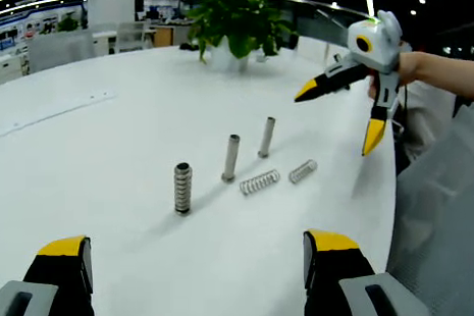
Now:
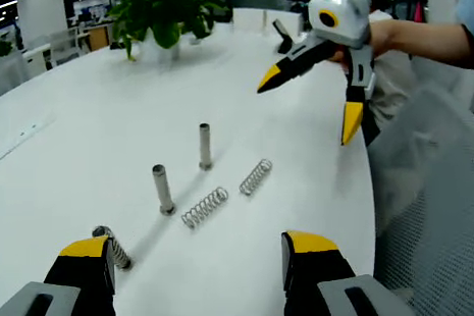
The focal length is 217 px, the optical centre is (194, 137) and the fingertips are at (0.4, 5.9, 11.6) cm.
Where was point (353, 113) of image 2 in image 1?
[375, 129]
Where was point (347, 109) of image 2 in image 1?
[370, 125]
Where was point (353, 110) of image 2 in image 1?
[375, 126]
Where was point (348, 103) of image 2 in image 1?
[371, 120]
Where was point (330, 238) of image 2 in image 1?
[352, 237]
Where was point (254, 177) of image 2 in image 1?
[301, 171]
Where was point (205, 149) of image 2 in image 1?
[266, 140]
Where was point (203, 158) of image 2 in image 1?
[262, 148]
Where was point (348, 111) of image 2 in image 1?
[371, 127]
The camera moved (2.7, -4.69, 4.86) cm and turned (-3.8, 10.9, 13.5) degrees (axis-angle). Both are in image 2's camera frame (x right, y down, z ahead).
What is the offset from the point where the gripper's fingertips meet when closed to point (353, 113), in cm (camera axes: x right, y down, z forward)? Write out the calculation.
In image 1: (375, 129)
Lens distortion: too large to triangulate
Depth ≈ 18.6 cm
Right of the camera ≈ 17.0 cm
Down from the camera ≈ -2.6 cm
From the fingertips = (right, down, depth) - fingertips = (17.0, -2.6, 18.6) - (0.4, 5.9, 11.6) = (16.6, -8.5, 7.0) cm
Is that point where the fingertips would close? no
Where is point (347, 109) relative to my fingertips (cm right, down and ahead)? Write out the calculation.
In image 1: (370, 125)
Lens distortion: too large to triangulate
Depth ≈ 19.3 cm
Right of the camera ≈ 16.7 cm
Down from the camera ≈ -3.1 cm
From the fingertips = (right, down, depth) - fingertips = (16.7, -3.1, 19.3) - (0.4, 5.9, 11.6) = (16.3, -9.0, 7.7) cm
Is that point where the fingertips would close? no
